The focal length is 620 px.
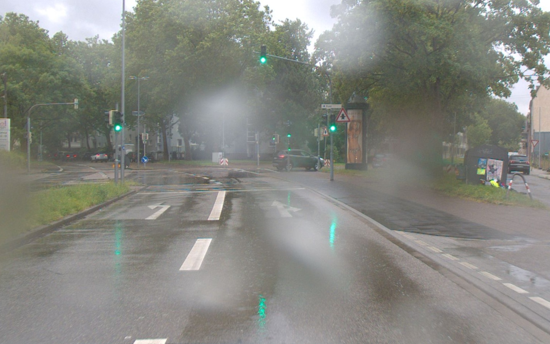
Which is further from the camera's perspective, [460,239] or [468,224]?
[468,224]

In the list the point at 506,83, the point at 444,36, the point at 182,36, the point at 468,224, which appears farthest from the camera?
the point at 182,36

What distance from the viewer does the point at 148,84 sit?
67856mm

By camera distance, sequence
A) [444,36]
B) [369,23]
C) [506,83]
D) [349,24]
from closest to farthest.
1. [444,36]
2. [369,23]
3. [349,24]
4. [506,83]

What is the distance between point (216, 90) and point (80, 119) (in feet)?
50.5

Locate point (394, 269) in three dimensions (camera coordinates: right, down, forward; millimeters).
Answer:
(1568, 1215, 8091)

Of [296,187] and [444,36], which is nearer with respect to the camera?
[444,36]

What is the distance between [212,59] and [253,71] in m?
4.76

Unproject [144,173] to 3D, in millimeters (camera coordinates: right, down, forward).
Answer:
(-12327, 127, 58849)

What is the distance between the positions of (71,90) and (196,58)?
13.6 m

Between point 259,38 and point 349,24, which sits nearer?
point 349,24

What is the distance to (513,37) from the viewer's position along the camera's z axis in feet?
83.4

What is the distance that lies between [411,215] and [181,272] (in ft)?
25.5

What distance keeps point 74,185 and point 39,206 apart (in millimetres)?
6575

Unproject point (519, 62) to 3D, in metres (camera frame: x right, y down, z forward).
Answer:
(11.66, -4.98, 28.84)

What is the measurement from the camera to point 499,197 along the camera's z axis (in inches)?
684

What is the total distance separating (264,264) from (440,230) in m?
4.71

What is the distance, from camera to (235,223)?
13414 millimetres

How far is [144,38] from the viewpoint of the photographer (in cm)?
7070

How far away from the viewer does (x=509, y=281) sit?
7107 mm

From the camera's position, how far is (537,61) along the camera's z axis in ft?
92.1

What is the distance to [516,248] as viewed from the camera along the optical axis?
31.4 feet

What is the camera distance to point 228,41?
6667 cm
